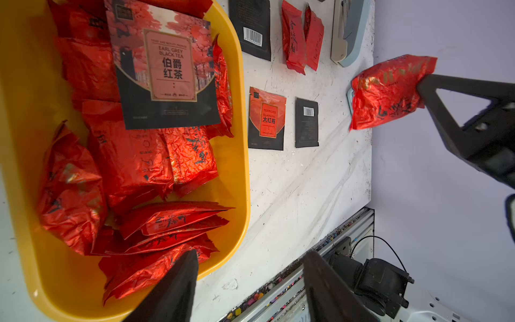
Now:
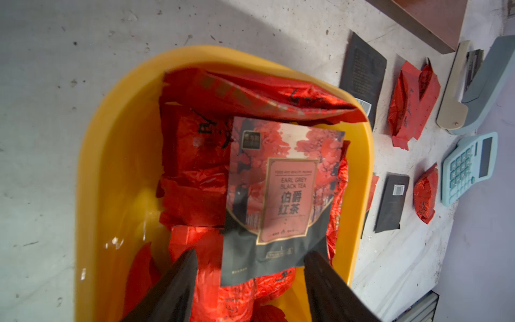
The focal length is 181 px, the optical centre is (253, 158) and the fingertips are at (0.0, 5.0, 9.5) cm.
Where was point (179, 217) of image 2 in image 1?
[85, 92]
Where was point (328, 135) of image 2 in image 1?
[195, 22]
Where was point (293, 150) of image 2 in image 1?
[165, 27]
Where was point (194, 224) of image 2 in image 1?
[100, 96]
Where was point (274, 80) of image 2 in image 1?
out of view
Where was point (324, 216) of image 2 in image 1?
[210, 88]
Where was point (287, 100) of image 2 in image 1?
out of view
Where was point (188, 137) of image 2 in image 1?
[81, 27]
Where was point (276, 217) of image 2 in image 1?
[162, 79]
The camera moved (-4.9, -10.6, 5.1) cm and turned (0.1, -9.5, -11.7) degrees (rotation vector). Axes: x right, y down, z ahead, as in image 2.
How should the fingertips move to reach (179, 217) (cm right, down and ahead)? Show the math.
In image 1: (85, 92)
Lens distortion: small
Corrected for the turn = (85, 92) rotated by (-0.1, 9.5, 11.7) degrees = (148, 74)
Parallax in y = 74 − 217 = -143 px
Pixels from centre = 74 − 158 = -84 px
Depth = (focal length × move down − pixels from centre × move ahead) / parallax = (181 × (-10.6) − (-84) × 5.1) / (-143) = (-1918.6 − (-428.4)) / (-143) = -1490.2 / (-143) = 10.4 cm
Right of the camera ≈ -4.3 cm
Down from the camera ≈ 3.1 cm
Offset = (right, down, depth) − fingertips = (-4.3, 3.1, 10.4) − (0.0, 5.0, 9.5) = (-4.3, -1.9, 0.9) cm
Between the fingers? no
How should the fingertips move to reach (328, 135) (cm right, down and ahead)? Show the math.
In image 1: (195, 22)
Lens distortion: small, but non-square pixels can throw off triangulation
Depth ≈ 11.7 cm
Right of the camera = (x − centre x) × depth / focal length = (328 − 253) × 11.7 / 181 = 4.8 cm
Down from the camera = (y − centre y) × depth / focal length = (135 − 158) × 11.7 / 181 = -1.5 cm
Offset = (right, down, depth) − fingertips = (4.8, -1.5, 11.7) − (0.0, 5.0, 9.5) = (4.8, -6.5, 2.2) cm
Between the fingers? no
